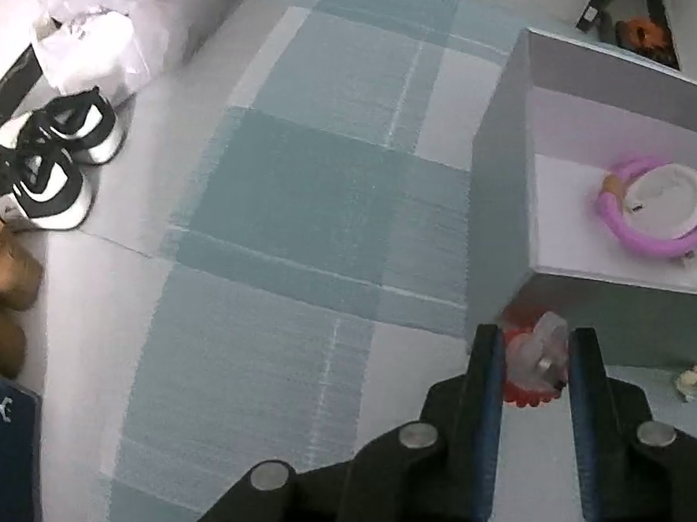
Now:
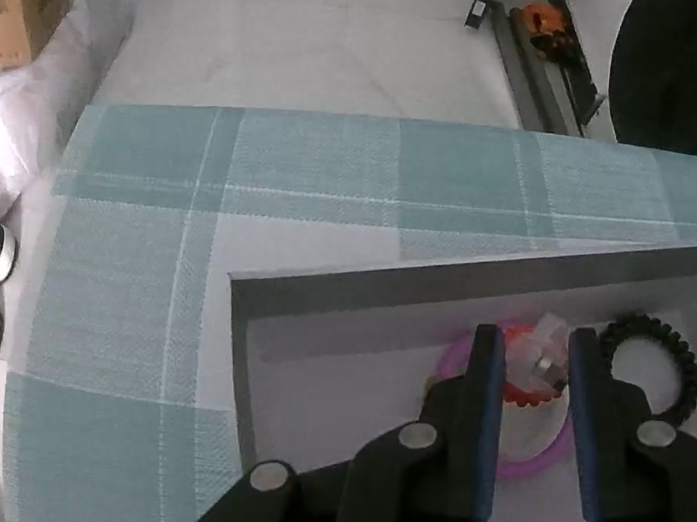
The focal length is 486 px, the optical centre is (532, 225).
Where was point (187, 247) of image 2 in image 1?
[420, 62]
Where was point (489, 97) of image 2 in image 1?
hidden
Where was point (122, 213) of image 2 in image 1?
[363, 30]
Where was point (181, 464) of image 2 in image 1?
[393, 191]
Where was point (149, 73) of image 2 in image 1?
[279, 15]
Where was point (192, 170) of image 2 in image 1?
[423, 20]
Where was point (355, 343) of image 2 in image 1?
[558, 132]
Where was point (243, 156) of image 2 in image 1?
[463, 22]
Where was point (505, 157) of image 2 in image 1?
hidden
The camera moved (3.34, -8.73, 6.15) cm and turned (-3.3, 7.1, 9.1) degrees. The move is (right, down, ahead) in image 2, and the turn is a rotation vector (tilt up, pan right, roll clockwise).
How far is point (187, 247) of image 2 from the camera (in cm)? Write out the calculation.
In image 1: (420, 62)
Lens distortion: too large to triangulate
Depth: about 14.6 cm
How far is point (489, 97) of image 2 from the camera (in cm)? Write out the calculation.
In image 1: hidden, so can't triangulate
Depth: about 86.9 cm
